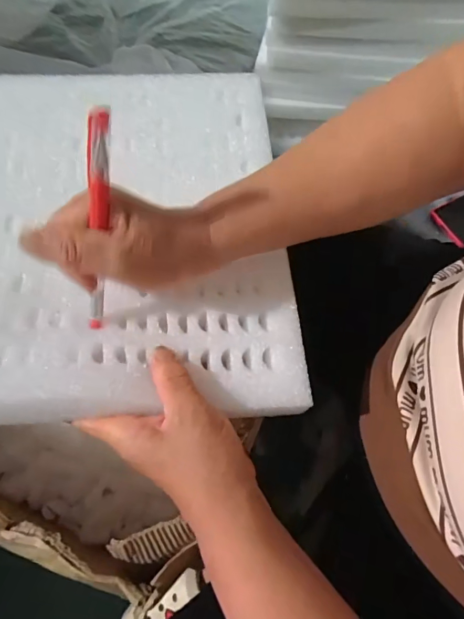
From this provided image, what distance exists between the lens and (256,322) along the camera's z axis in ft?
1.038

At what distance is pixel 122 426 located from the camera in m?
0.269

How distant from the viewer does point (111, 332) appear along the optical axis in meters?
0.298

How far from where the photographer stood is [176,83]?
0.420 m

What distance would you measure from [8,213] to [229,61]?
92.9cm

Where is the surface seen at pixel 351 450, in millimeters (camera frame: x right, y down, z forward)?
(135, 159, 469)

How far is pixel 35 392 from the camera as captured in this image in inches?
10.16

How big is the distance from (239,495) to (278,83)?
739 millimetres

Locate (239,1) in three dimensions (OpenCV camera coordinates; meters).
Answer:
(0.019, -0.845, 1.141)

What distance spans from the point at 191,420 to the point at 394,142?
0.220 meters

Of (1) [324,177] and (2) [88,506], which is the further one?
(2) [88,506]

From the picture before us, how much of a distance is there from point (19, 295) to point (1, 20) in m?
1.055

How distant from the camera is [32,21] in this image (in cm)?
101.6

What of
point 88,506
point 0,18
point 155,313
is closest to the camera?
point 155,313

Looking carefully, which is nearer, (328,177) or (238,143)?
(328,177)

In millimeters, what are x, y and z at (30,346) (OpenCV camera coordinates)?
(-135, 24, 278)

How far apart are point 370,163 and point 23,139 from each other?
0.989ft

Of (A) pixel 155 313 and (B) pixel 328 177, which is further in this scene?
(A) pixel 155 313

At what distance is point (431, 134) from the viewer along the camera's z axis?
10.59 inches

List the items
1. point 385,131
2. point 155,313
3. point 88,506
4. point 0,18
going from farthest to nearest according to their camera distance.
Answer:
point 0,18 → point 88,506 → point 155,313 → point 385,131

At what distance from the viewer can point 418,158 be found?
10.89 inches

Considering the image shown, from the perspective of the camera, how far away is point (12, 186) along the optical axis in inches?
13.72

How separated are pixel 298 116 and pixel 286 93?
0.180 feet
